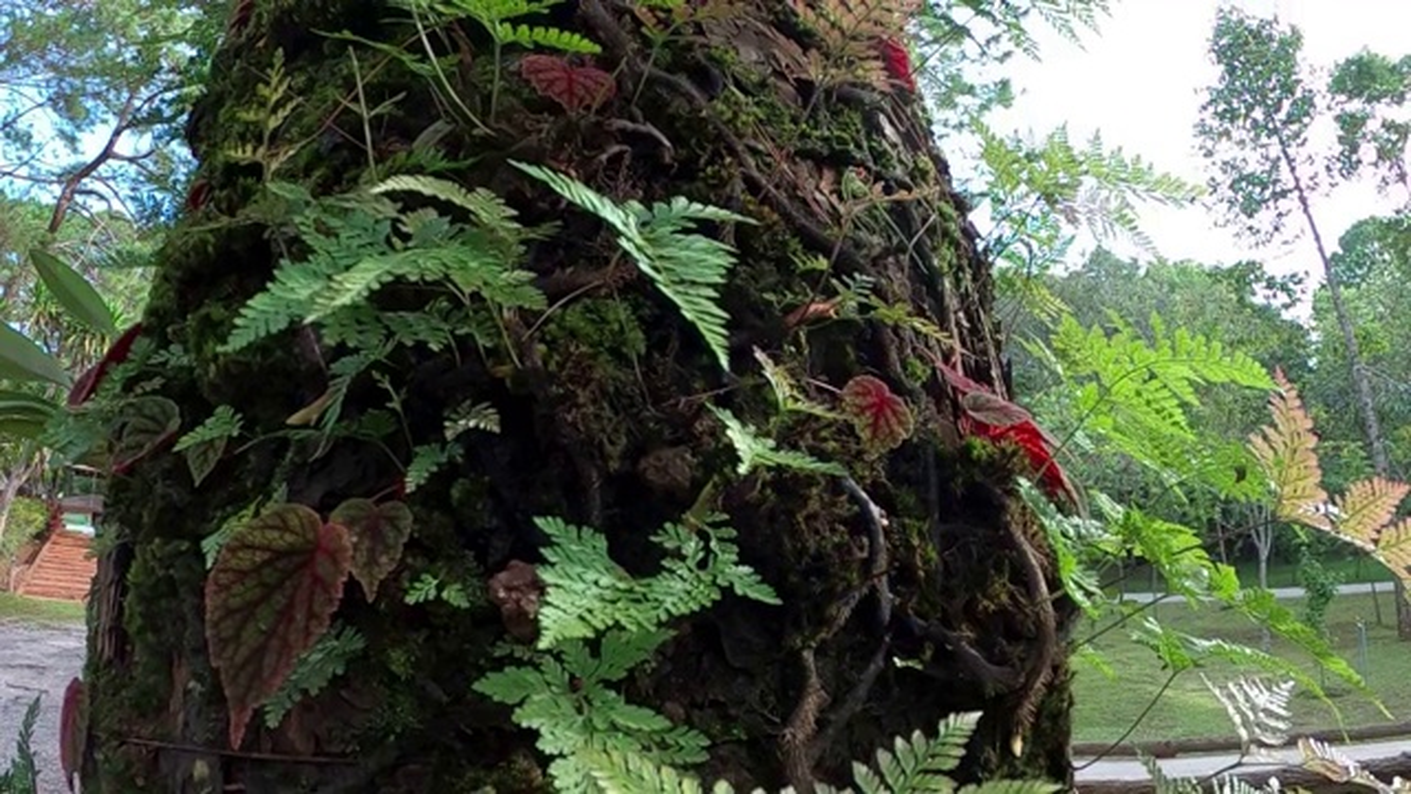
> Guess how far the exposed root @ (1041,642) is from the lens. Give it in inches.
Estimated at 45 in.
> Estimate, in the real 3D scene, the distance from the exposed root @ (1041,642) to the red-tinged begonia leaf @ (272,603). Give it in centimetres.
My estimate is 52 cm.
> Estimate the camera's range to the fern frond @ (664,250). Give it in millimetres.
Around 1000 mm.
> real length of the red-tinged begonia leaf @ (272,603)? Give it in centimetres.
Maybe 14 cm.
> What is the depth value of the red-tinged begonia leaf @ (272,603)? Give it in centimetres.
Close to 96 cm.
